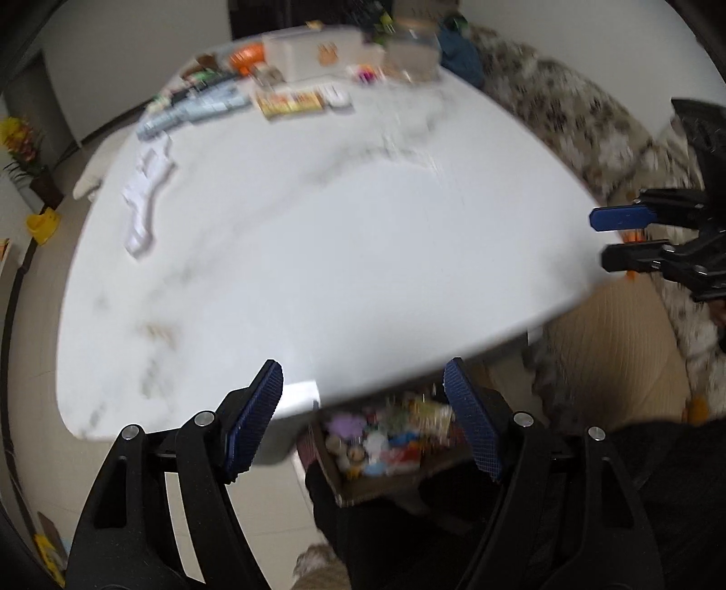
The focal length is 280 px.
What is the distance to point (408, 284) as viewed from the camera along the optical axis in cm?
22.8

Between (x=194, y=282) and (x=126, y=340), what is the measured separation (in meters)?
0.09

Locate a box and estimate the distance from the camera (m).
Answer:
[386,488], 0.462 m

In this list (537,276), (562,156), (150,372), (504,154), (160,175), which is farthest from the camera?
(562,156)

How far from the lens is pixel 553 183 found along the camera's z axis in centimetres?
32.7

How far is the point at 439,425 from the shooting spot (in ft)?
2.11

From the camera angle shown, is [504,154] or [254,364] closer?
[254,364]

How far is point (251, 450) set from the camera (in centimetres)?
7.5

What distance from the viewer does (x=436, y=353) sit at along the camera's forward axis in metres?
0.20

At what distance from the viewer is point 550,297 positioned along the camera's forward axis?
232 millimetres

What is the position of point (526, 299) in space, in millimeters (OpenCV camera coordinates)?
(150, 5, 229)

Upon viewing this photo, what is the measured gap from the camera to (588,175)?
3.108ft

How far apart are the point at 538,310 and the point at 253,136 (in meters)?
0.41

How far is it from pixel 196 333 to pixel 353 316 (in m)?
0.13

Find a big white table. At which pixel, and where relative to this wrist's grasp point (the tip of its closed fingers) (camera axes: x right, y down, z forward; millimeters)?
(340, 253), offset (-20, -70, 108)

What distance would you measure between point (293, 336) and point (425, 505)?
80.3 cm

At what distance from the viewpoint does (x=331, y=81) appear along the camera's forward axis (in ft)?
1.43

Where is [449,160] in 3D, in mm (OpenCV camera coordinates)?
(109, -172, 318)

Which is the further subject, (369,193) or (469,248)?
(369,193)
